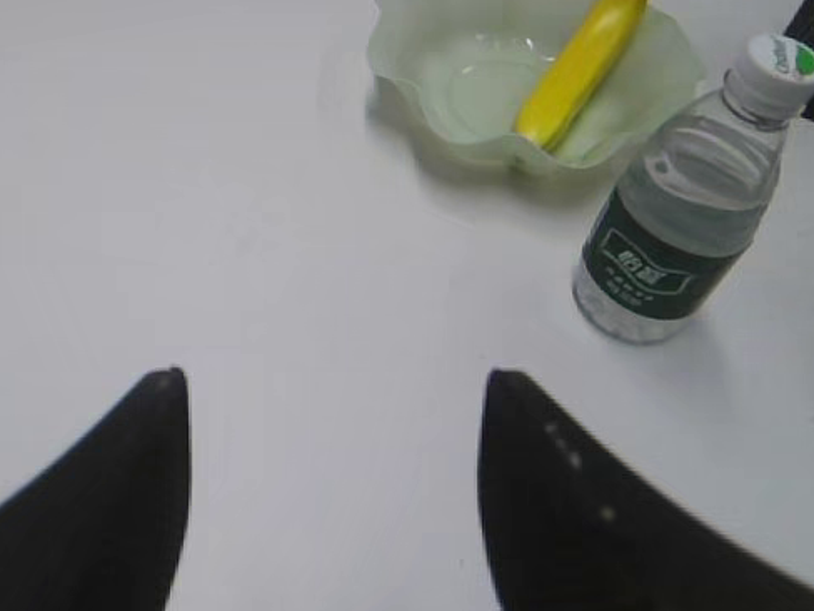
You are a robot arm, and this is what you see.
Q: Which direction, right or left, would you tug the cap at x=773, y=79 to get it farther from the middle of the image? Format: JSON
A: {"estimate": "right"}
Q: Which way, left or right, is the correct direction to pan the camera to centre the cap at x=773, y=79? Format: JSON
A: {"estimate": "right"}
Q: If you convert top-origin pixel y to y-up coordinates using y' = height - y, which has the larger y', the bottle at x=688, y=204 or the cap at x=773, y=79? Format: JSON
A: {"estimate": "the cap"}
